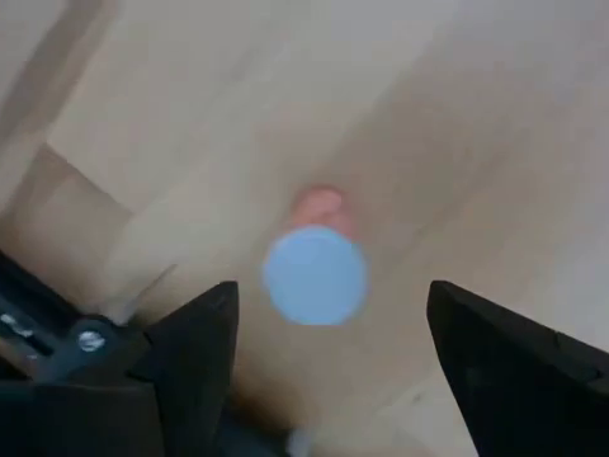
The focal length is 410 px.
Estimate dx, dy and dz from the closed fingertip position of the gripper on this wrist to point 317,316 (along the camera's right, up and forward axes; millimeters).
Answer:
(-4, -3, -1)

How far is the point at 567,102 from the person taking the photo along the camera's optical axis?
0.143 meters

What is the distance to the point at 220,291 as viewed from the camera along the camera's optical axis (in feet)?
0.317

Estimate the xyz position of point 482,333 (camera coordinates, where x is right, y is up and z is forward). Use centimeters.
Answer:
(3.4, -2.0, 7.9)

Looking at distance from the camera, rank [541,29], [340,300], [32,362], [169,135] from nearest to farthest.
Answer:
[340,300], [541,29], [169,135], [32,362]

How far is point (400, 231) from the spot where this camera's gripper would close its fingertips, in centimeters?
6.5

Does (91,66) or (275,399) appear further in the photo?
(275,399)

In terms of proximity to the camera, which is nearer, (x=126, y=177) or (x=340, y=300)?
(x=340, y=300)

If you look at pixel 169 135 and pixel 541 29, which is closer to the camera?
pixel 541 29

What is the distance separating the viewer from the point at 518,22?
0.450 feet

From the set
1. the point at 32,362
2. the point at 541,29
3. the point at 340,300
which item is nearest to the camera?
the point at 340,300

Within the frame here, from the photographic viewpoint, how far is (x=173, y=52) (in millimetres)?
151

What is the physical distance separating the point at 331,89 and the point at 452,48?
43mm

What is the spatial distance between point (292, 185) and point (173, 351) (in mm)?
104

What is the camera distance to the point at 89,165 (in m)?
0.168

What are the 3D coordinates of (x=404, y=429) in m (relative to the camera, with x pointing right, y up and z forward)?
(0.047, -0.095, 0.193)

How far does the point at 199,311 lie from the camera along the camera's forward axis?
83mm

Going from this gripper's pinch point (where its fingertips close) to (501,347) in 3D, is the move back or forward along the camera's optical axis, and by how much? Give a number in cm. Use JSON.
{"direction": "back", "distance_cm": 3.6}

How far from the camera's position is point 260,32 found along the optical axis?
14.6 cm

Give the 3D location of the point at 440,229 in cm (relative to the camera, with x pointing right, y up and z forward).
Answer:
(5.3, 0.0, 16.2)

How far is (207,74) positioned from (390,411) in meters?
0.167

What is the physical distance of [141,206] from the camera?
172 mm

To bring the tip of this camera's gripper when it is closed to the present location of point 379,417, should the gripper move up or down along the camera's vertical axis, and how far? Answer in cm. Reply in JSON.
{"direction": "down", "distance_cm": 6.8}

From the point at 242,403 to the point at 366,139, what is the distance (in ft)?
0.450

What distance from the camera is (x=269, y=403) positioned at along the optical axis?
7.74 inches

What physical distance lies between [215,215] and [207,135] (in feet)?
0.107

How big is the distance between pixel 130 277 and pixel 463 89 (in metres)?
0.157
